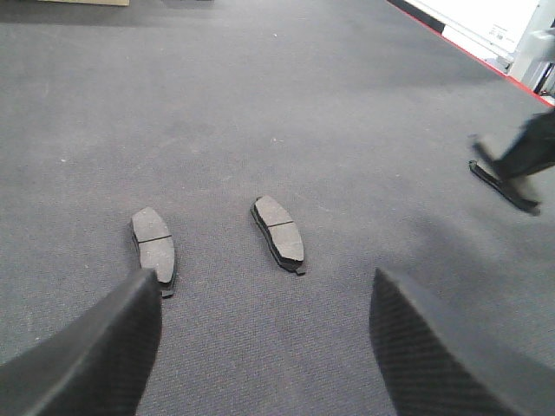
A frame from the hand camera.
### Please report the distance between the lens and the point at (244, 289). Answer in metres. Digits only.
0.414

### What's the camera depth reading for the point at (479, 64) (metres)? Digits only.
0.990

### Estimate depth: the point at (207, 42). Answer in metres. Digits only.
0.863

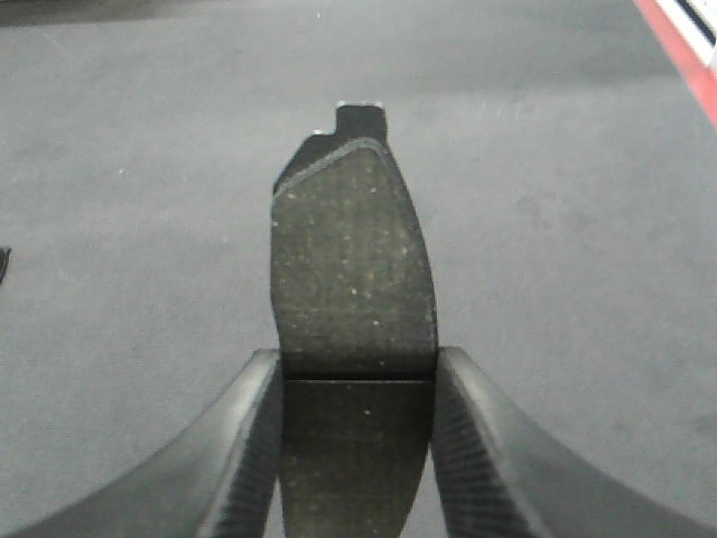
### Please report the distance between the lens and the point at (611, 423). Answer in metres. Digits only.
0.344

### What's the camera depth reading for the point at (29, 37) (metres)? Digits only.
0.918

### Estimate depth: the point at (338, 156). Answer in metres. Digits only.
0.116

